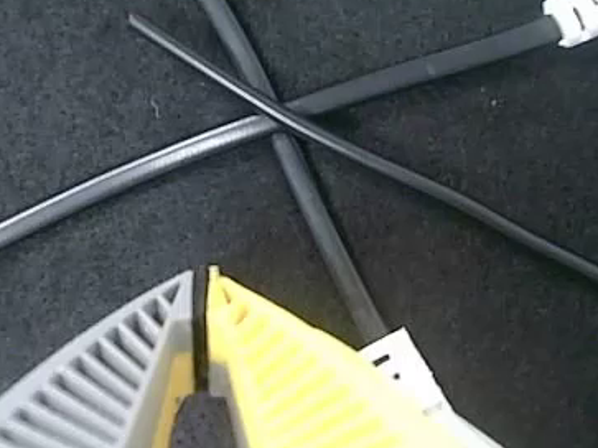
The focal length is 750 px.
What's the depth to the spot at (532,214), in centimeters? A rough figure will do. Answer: 14
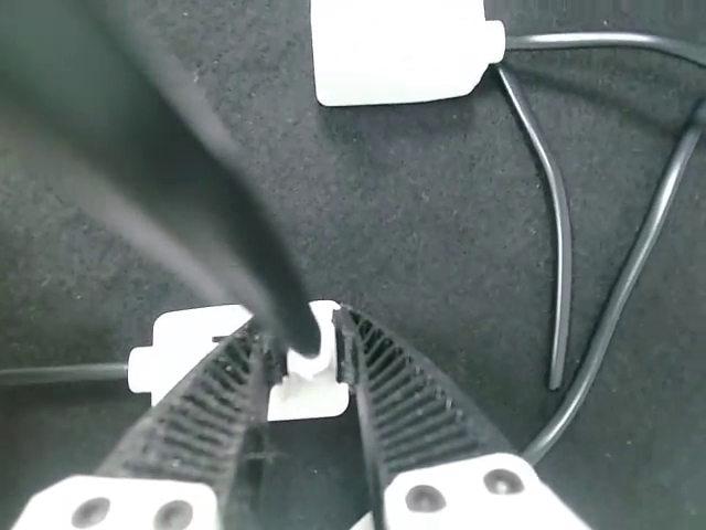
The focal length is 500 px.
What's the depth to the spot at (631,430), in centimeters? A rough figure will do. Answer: 15
